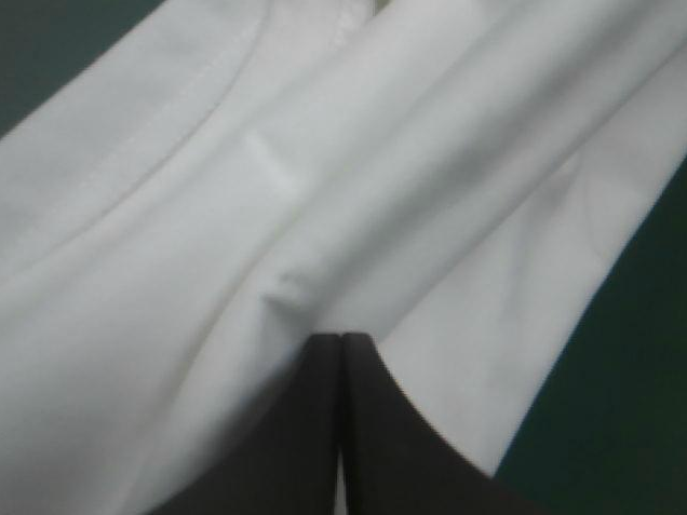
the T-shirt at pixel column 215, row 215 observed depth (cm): 11.1
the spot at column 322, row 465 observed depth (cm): 7.1
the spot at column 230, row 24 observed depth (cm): 11.4
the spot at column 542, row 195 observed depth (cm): 15.7
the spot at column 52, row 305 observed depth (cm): 9.8
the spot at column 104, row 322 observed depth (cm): 10.0
